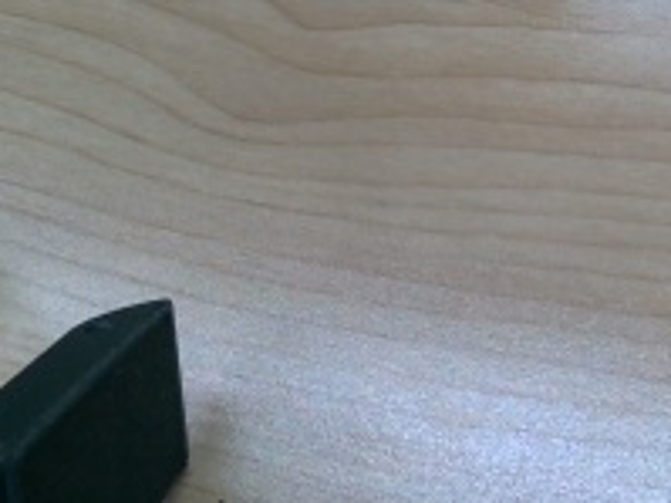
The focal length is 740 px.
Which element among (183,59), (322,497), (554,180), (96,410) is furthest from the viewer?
(183,59)

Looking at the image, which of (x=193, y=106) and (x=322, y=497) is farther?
(x=193, y=106)

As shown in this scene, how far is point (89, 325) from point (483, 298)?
57 millimetres

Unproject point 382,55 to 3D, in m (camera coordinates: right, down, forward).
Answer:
(0.009, -0.036, 0.139)

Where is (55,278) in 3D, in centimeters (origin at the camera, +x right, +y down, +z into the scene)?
(-4.4, 0.4, 12.1)

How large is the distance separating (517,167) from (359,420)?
0.05 meters

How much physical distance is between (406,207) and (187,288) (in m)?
0.04

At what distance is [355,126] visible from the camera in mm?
131

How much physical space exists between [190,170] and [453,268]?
0.05 meters

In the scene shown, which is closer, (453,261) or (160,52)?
(453,261)

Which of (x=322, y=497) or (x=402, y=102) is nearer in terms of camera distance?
(x=322, y=497)

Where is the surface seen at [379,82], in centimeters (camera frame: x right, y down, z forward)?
(0.8, -3.1, 13.6)

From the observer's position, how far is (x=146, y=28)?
14.9 cm

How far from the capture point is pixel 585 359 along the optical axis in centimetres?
10.4

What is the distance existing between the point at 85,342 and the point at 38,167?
0.07 metres

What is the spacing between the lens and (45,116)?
13.9 cm

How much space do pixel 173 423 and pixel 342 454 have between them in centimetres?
2.4

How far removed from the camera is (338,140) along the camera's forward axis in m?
0.13

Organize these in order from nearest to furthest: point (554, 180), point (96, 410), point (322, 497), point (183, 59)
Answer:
point (96, 410) < point (322, 497) < point (554, 180) < point (183, 59)

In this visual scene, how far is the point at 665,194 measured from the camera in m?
0.12

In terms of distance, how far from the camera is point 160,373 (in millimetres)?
83

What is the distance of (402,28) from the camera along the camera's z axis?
142 mm

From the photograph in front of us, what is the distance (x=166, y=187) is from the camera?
12.8 cm
